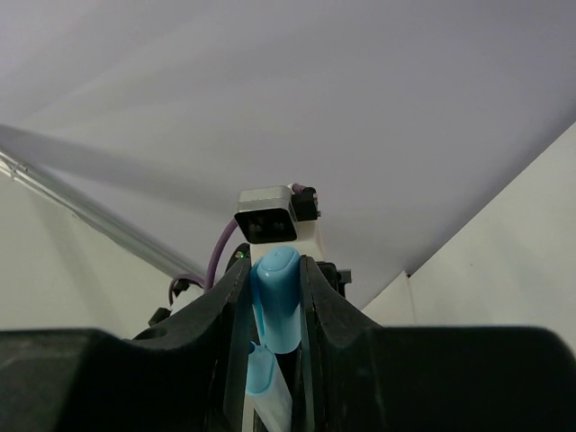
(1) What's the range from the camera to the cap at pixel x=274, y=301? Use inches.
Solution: 5.4 inches from the camera.
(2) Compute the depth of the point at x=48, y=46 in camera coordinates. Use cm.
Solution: It's 60.3 centimeters away.
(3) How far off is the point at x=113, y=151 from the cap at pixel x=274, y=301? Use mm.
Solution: My estimate is 664 millimeters.
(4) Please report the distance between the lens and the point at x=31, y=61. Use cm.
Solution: Roughly 62.3 centimeters.
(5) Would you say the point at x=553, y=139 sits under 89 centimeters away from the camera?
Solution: yes
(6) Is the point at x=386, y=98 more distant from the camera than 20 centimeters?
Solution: yes
